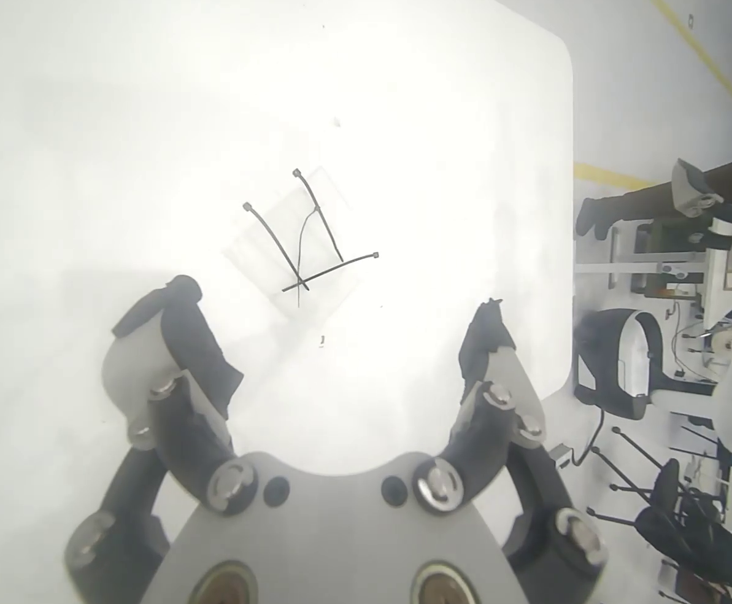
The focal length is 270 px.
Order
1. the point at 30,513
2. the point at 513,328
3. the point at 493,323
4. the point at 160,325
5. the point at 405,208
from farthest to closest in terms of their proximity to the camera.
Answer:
the point at 513,328 > the point at 405,208 > the point at 30,513 > the point at 493,323 > the point at 160,325

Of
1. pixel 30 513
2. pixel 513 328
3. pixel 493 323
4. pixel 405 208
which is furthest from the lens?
pixel 513 328

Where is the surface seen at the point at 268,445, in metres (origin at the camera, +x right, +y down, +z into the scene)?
(-0.089, 0.128, 0.241)

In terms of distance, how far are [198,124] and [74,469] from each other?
25.6 cm

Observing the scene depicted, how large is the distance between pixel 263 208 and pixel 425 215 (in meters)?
0.191

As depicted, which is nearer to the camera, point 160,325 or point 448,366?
point 160,325

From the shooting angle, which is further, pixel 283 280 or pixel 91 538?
pixel 283 280

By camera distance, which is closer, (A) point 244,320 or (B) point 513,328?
(A) point 244,320

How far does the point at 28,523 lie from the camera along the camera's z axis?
0.158 metres

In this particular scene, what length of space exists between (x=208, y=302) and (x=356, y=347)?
0.147 m

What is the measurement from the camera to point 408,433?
33.6 cm

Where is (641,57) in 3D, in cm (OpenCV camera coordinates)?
(219.4, -197.1, 236.6)

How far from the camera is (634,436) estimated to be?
2859 millimetres

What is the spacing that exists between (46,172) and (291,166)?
0.526ft

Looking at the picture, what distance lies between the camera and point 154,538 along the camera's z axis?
6.6 cm

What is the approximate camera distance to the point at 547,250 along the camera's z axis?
0.488 m

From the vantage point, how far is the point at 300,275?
247 mm

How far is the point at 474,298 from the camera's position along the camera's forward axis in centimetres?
39.2

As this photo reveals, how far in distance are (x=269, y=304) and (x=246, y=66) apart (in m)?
0.193

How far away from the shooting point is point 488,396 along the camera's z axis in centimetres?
8.5

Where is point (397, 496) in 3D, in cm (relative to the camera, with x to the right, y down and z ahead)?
(0.6, 4.3, 6.2)

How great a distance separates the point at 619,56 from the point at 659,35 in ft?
2.825

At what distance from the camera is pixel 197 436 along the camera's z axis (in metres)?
0.068
